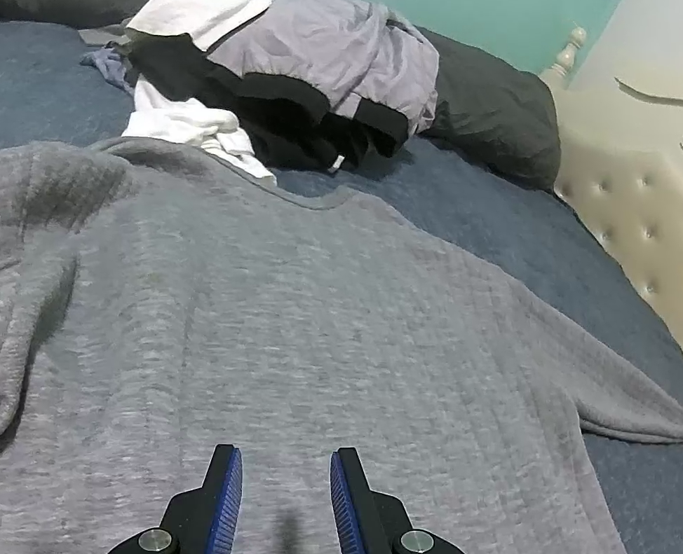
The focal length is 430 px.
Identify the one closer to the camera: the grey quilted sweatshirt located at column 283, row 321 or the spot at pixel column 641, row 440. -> the grey quilted sweatshirt located at column 283, row 321
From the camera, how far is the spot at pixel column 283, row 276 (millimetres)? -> approx. 274 mm
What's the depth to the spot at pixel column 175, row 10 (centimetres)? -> approx. 42.3 cm
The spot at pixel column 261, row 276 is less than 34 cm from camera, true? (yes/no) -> yes
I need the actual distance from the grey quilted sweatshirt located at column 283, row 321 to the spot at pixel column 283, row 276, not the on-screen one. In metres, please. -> approx. 0.041 m
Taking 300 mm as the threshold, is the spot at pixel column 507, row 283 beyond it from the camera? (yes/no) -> yes
